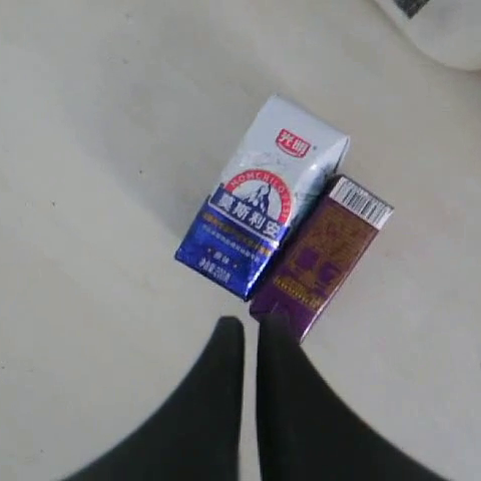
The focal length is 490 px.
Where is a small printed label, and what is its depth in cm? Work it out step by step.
Location: (372, 209)
Endpoints: (336, 185), (387, 220)
Span in the image = √((387 − 336)² + (220 − 185)²) = 62 px
True span ≈ 3.1 cm
Depth = focal length × true span / span in the image = 490 × 3.1 / 62 = 24.5 cm
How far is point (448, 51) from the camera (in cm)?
26.4
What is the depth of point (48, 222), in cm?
30.2
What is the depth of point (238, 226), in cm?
25.0
